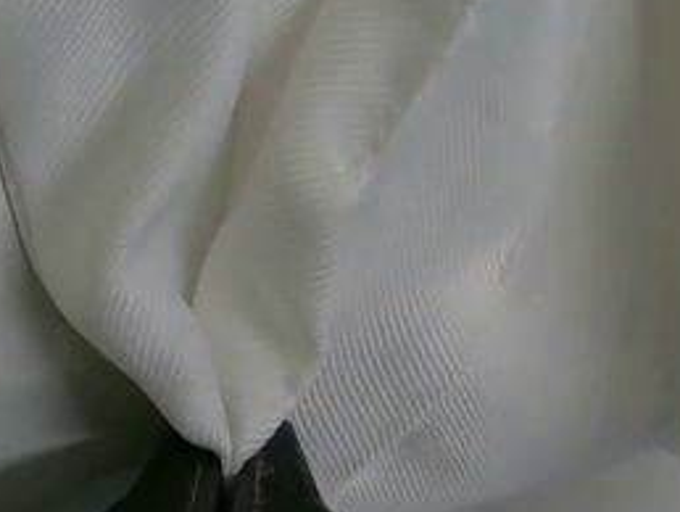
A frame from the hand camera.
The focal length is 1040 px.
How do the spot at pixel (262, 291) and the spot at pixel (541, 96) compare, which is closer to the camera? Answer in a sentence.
Between the spot at pixel (541, 96) and the spot at pixel (262, 291), the nearer to the camera turns out to be the spot at pixel (262, 291).

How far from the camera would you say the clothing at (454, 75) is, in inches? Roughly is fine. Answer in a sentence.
The estimated depth of the clothing at (454, 75) from the camera is 6 inches.

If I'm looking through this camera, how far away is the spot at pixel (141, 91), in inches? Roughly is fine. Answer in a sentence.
The distance from the camera to the spot at pixel (141, 91) is 5 inches.

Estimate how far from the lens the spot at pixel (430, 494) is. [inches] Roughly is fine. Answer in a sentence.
The distance from the camera to the spot at pixel (430, 494) comes out to 7 inches.

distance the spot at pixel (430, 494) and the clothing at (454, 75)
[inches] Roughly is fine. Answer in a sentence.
A straight line from the spot at pixel (430, 494) to the clothing at (454, 75) would be 3 inches long.

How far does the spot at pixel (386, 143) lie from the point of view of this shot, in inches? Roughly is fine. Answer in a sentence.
The distance between the lens and the spot at pixel (386, 143) is 5 inches.

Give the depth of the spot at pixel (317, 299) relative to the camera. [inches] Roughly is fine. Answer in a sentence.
The spot at pixel (317, 299) lies at roughly 5 inches from the camera.

